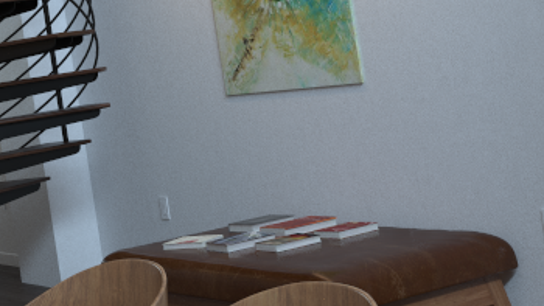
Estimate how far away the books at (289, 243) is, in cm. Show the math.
Edges: (256, 248), (321, 238)
Physical size: about 27.3 cm
Size in pixels = sqrt((321 - 256)^2 + (248 - 238)^2) = 66 px
Focal length: about 1380 px
Depth = focal length * physical size / size in pixels = 1380 * 27.3 / 66 = 570.8 cm
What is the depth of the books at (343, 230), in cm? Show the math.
Edges: (320, 237), (378, 224)
Physical size: about 25.1 cm
Size in pixels = sqrt((378 - 320)^2 + (237 - 224)^2) = 59 px
Depth = focal length * physical size / size in pixels = 1380 * 25.1 / 59 = 587.1 cm
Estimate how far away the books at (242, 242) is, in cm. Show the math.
Edges: (208, 250), (268, 237)
Physical size: about 26.3 cm
Size in pixels = sqrt((268 - 208)^2 + (250 - 237)^2) = 61 px
Depth = focal length * physical size / size in pixels = 1380 * 26.3 / 61 = 595.0 cm
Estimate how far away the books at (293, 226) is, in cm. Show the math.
Edges: (259, 229), (337, 221)
Physical size: about 34.6 cm
Size in pixels = sqrt((337 - 259)^2 + (229 - 221)^2) = 78 px
Depth = focal length * physical size / size in pixels = 1380 * 34.6 / 78 = 612.2 cm
